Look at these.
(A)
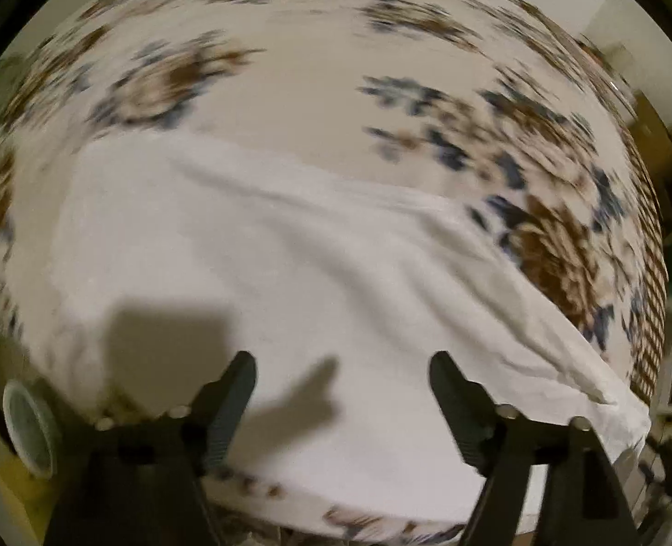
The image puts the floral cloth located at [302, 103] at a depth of 8.5in.
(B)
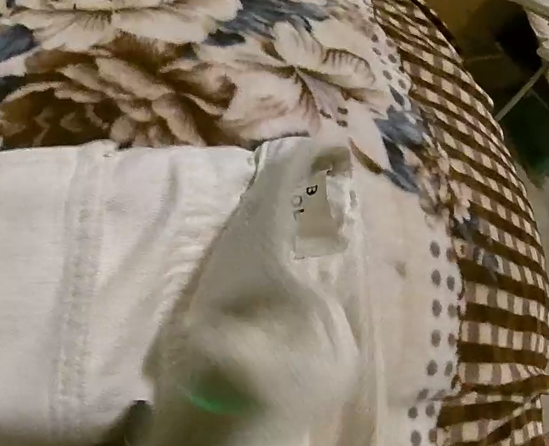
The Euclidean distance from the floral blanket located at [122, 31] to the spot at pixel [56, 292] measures 7.5in.
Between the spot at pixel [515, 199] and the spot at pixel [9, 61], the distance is 17.6in.
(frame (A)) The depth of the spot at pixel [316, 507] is 7.0in.
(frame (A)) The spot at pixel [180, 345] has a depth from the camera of 7.2in.
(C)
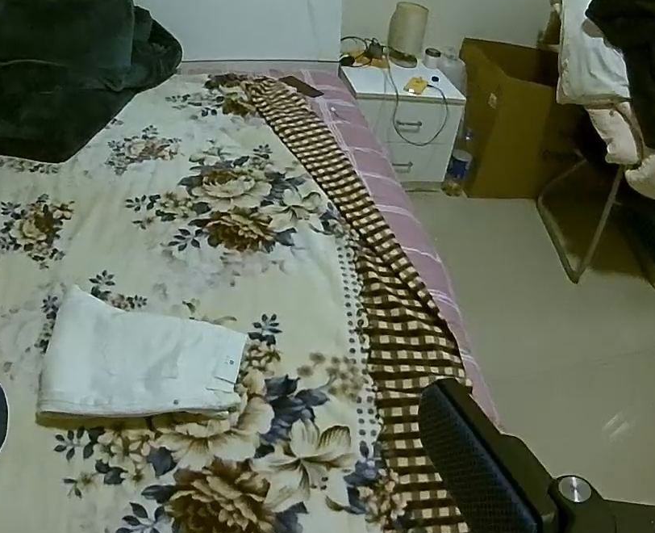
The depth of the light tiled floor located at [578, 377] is 58.8in.
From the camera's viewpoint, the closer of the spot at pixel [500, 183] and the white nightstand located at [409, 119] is the white nightstand located at [409, 119].
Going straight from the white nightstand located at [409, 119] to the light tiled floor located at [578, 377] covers 42.6in.
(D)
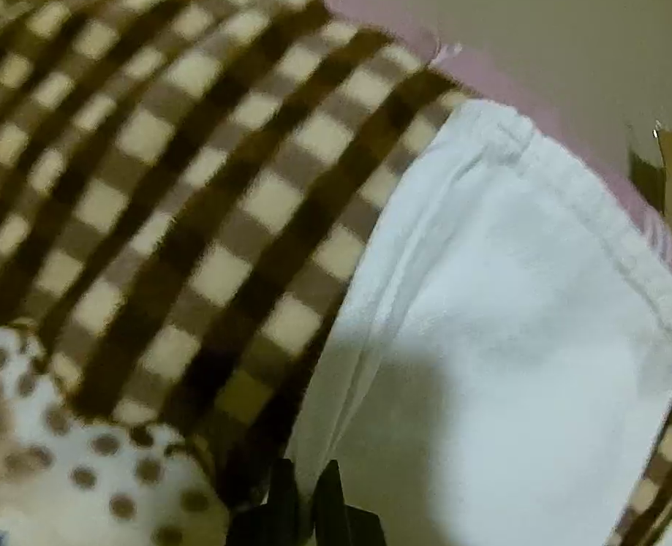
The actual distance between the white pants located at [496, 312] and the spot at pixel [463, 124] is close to 2.8in.
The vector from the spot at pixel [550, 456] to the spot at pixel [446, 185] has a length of 4.5in.
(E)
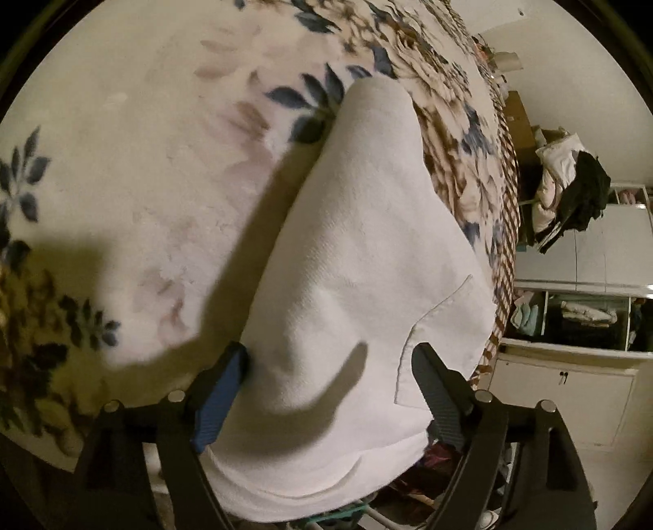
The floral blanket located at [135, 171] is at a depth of 3.0in.
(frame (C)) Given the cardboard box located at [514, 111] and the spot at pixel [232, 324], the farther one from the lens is the cardboard box located at [514, 111].
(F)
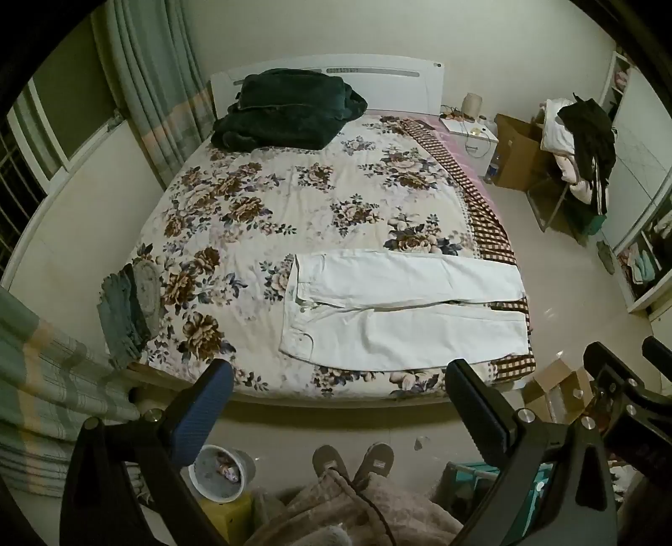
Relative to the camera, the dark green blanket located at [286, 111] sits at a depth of 46.8in.
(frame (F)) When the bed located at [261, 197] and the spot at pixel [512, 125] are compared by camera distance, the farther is the spot at pixel [512, 125].
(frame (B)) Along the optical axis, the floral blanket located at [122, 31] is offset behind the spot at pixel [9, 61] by 1.6in.
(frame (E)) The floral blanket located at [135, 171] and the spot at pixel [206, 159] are 1.3in apart.
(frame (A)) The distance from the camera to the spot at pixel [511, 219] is 8.8in.
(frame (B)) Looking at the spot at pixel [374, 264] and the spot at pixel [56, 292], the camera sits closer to the spot at pixel [56, 292].
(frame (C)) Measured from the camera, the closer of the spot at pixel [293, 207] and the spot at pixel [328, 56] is the spot at pixel [293, 207].
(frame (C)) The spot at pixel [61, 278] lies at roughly 33.3in from the camera.
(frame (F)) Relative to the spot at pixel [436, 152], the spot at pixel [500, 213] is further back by 18.0in.
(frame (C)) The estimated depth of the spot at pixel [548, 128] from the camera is 72.6in.
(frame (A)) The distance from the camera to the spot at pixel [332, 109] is 8.6in.
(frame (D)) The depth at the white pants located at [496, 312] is 6.1in.
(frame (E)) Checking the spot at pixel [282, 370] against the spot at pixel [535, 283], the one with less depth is the spot at pixel [282, 370].
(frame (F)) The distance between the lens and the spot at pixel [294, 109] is 47.1in.
